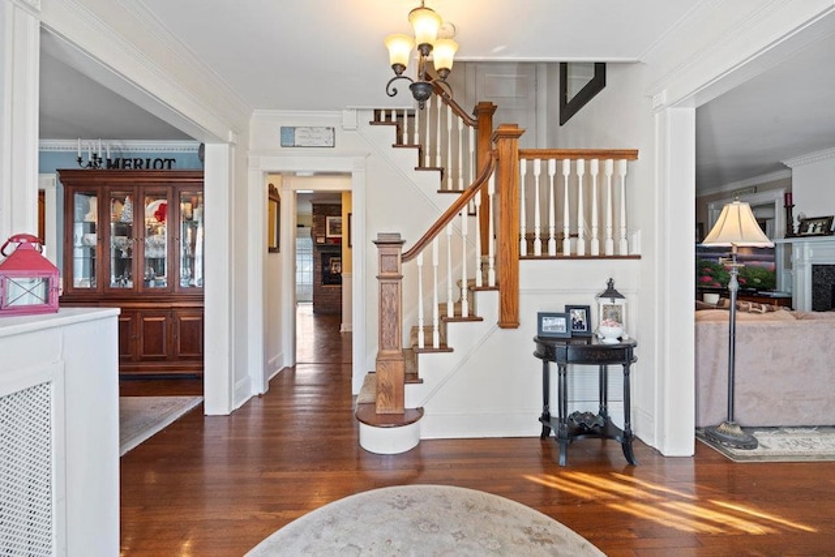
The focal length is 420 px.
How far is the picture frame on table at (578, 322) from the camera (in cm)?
284.8
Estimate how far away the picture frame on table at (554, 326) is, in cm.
278.9
